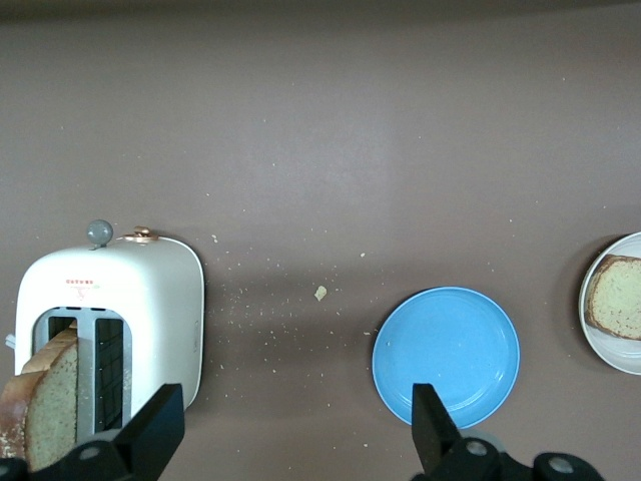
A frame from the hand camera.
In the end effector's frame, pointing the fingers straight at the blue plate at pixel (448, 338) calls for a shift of 17.9 cm right and 9.6 cm down.
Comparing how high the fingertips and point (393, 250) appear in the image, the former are lower.
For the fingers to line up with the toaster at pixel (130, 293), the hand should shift 16.4 cm left.
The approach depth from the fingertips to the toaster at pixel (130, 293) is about 18.5 cm.
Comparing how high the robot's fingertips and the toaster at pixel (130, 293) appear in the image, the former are lower.
